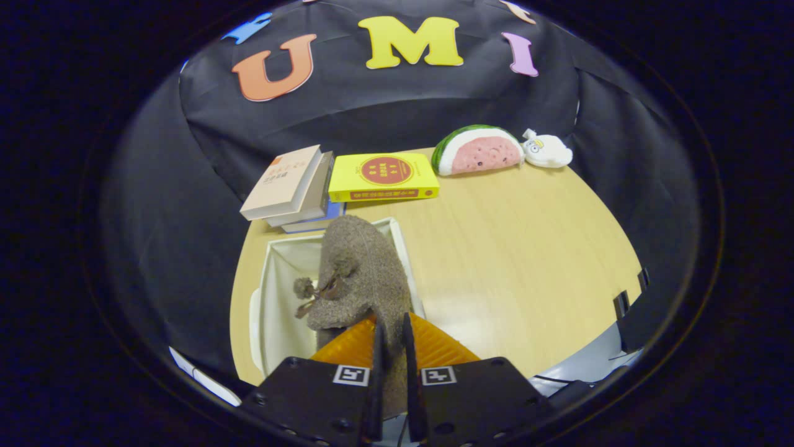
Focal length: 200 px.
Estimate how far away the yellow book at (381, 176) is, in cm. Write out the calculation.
Real span: about 26.3 cm
Opposite edges: (330, 179), (434, 174)
Span in the image = sqrt((434 - 330)^2 + (179 - 174)^2) = 104 px
Distance = focal length * real span / span in the image = 200 * 26.3 / 104 = 50.6 cm
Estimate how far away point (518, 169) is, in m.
0.574
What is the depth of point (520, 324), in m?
0.265
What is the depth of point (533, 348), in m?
0.223
